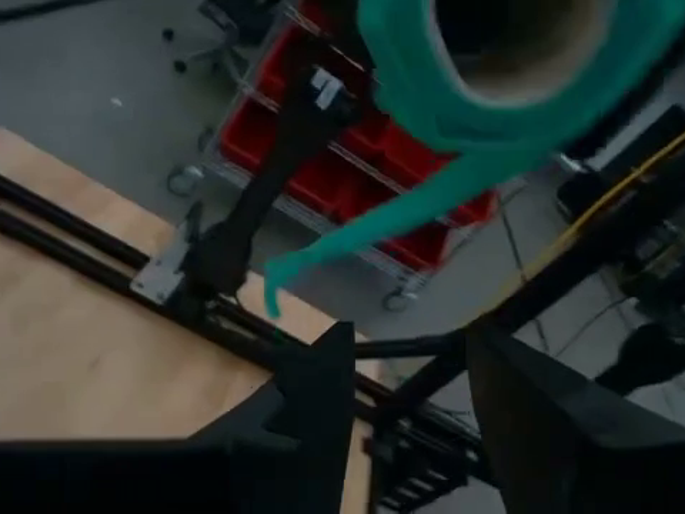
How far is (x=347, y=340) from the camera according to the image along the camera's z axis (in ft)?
0.304

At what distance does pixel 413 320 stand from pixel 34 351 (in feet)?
6.493

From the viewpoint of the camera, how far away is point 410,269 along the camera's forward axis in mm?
2254

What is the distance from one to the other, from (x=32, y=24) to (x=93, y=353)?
96.08 inches

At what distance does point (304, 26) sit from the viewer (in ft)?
5.741

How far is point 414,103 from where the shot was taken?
3.49 inches

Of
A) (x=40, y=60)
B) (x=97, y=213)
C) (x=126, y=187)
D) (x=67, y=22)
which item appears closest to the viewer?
(x=97, y=213)

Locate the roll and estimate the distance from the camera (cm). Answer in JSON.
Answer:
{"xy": [510, 64], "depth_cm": 9.2}

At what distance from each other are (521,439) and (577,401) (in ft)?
0.048

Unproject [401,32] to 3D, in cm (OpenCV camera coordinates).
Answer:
(1.1, -4.0, 8.2)

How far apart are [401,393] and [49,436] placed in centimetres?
47.1

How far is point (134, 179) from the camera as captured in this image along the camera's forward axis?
1.992m

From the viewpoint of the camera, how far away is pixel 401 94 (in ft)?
0.293

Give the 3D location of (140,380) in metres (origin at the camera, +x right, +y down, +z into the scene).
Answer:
(-0.259, 0.159, 0.608)

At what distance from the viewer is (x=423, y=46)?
3.27 inches

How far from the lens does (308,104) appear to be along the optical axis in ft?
1.681

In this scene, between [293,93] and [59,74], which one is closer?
[293,93]

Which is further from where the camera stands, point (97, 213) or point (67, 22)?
point (67, 22)
